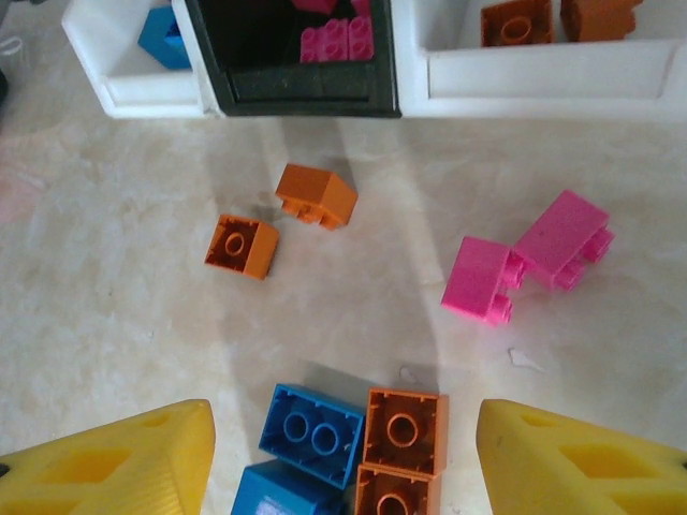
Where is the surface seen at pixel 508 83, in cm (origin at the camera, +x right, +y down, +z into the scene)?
(7.0, -7.6, 17.9)

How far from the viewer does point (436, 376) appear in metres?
0.20

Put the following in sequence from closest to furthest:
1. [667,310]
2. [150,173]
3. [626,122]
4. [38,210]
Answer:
1. [667,310]
2. [626,122]
3. [150,173]
4. [38,210]

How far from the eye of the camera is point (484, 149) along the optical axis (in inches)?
8.52

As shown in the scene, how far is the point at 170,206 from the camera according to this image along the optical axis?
0.31 metres

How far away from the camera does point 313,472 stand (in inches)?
7.30

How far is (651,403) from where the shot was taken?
0.16 m

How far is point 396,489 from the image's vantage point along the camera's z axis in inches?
6.72

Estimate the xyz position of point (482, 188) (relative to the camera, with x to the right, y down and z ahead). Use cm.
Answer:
(7.0, -3.7, 21.2)

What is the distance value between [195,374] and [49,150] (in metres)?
0.30

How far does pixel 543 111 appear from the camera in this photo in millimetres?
177

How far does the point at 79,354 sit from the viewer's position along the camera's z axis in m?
0.31

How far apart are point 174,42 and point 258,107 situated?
0.389 ft

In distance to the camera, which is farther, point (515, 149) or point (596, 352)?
point (515, 149)

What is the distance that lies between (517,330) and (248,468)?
138 millimetres

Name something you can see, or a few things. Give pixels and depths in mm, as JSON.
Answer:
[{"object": "blue lego", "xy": [311, 429], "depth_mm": 195}]

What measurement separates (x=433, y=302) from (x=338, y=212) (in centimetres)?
6.8

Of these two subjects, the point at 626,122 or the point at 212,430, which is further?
the point at 626,122
